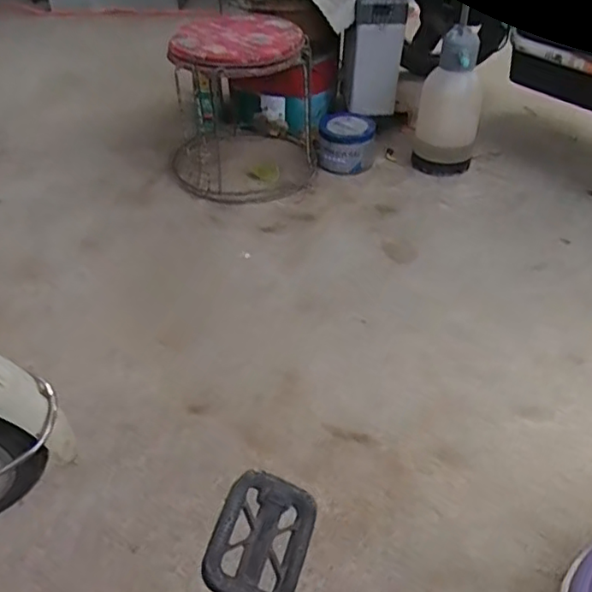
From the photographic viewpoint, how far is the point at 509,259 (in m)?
1.055

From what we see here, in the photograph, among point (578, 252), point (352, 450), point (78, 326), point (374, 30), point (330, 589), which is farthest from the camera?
point (374, 30)

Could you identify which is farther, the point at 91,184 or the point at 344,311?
the point at 91,184

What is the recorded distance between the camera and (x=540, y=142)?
4.504ft

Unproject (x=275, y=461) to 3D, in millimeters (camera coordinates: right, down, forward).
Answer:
(-26, 214, 757)

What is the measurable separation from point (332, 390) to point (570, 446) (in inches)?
12.65

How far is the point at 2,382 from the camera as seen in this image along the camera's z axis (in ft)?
1.227

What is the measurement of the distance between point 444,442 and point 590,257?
0.499 metres

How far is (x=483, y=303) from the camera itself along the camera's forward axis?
3.220 ft

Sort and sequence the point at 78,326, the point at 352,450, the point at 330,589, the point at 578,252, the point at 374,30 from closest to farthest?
the point at 330,589
the point at 352,450
the point at 78,326
the point at 578,252
the point at 374,30

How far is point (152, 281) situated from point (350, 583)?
604 mm

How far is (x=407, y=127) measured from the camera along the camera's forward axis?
4.798 feet

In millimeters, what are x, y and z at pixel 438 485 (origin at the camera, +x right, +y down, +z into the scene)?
(176, 234, 725)

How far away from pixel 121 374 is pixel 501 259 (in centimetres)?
68.0

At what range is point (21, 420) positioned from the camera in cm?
39.7

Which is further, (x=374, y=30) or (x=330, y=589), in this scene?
(x=374, y=30)

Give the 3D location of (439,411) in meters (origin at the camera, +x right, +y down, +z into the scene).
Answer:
(0.200, 0.162, 0.817)

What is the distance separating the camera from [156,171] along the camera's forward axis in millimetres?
1274

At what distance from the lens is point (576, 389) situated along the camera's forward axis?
0.819m

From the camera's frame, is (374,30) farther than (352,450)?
Yes

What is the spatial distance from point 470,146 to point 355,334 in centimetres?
58.4

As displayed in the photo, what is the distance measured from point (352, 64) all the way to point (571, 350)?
0.801 metres

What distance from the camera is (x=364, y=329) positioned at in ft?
3.061
